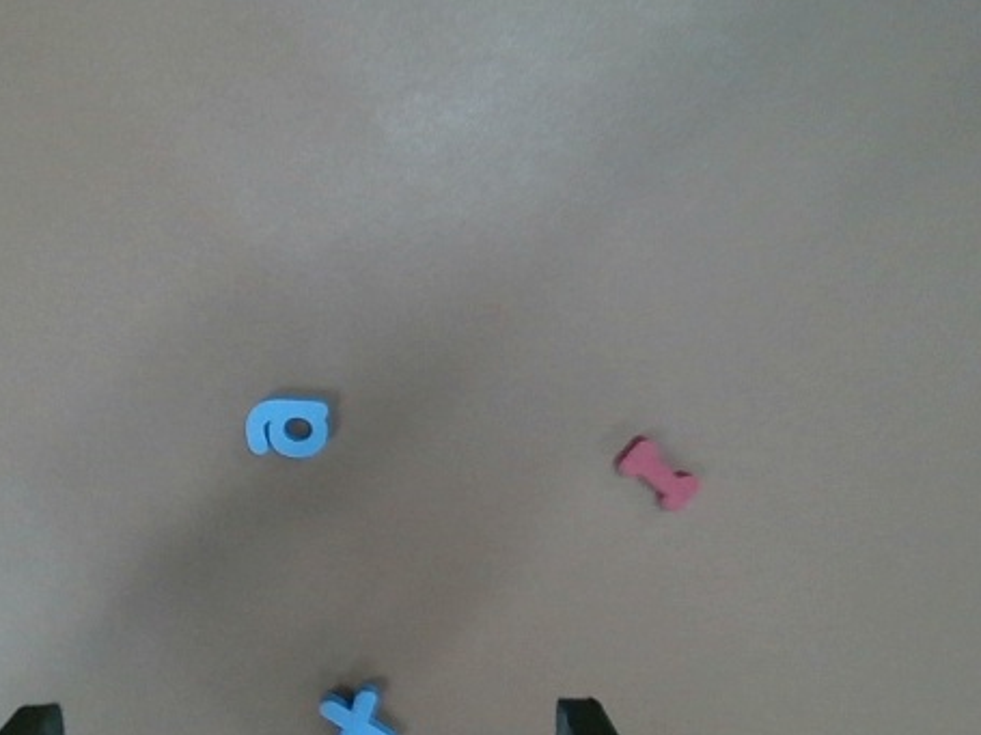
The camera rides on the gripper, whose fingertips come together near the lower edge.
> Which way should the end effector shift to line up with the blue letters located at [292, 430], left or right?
Left
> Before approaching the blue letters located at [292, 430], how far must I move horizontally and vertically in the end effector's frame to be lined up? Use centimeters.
1.9 cm to the left / 3.0 cm up
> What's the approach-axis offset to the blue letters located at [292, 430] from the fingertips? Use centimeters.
18.9 cm
